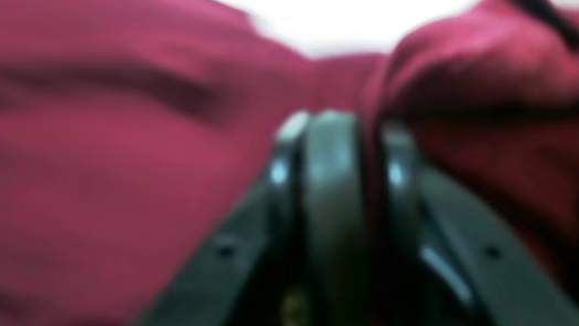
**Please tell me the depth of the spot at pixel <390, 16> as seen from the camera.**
Somewhere near 23.6 centimetres.

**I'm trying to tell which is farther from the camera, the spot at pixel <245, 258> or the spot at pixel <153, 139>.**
Probably the spot at pixel <153, 139>.

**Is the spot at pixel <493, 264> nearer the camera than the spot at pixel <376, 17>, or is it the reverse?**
The nearer one is the spot at pixel <493, 264>.

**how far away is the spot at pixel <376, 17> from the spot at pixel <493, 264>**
It's about 17.6 centimetres.

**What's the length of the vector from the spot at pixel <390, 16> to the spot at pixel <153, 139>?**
They're about 10.1 centimetres apart.

